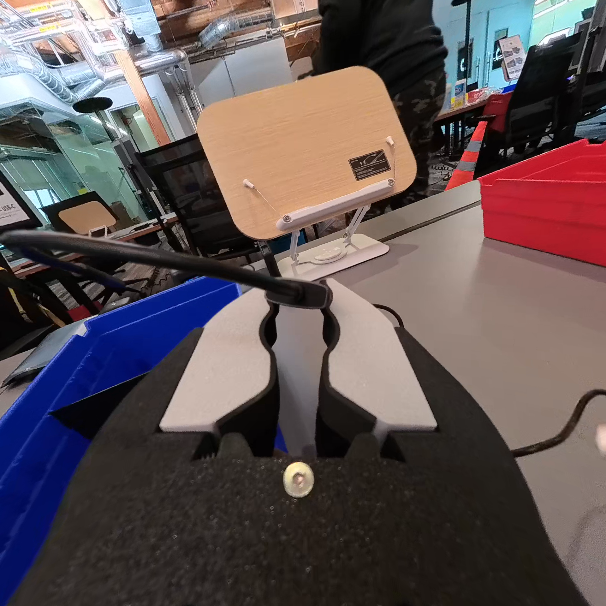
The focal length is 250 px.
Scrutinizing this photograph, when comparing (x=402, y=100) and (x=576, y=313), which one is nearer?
(x=576, y=313)

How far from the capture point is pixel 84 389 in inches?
11.23

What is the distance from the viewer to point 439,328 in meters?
0.302

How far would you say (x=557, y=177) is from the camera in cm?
44.5

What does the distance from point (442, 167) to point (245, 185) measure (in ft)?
15.289

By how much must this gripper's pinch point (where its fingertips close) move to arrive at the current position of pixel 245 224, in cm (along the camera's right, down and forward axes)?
(-9.1, -11.5, 26.2)

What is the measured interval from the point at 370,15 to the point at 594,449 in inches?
37.34

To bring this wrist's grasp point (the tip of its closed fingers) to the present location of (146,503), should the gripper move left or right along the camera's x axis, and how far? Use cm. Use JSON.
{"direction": "left", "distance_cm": 2.7}

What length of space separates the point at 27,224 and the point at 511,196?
3.632ft

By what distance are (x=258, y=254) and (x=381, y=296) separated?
7.675ft

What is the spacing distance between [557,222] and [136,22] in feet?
15.757

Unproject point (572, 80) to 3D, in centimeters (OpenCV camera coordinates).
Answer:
(263.1, -218.1, 248.6)

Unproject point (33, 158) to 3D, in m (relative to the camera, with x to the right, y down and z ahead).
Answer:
(-4.993, -2.673, 4.707)

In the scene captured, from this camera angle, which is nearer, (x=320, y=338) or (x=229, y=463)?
(x=229, y=463)

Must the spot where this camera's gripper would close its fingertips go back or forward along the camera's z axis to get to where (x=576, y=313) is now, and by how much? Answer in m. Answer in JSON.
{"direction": "forward", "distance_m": 0.123}

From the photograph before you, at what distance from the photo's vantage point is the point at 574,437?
0.592ft

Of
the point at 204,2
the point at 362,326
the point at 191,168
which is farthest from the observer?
the point at 204,2

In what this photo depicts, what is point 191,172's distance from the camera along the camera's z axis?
1393 millimetres

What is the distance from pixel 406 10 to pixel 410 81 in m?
0.141

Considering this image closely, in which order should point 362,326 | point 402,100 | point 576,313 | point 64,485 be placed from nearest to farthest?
point 362,326 < point 64,485 < point 576,313 < point 402,100

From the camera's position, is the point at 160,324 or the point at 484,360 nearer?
the point at 484,360

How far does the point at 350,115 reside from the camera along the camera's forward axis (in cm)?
44.4

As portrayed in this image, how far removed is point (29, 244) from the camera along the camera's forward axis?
0.067 metres

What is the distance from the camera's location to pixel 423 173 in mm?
1141

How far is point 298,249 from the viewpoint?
0.671m

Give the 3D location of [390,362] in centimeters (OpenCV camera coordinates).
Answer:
(2.7, 1.9, 7.9)

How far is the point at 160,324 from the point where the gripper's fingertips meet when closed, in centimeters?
30.9
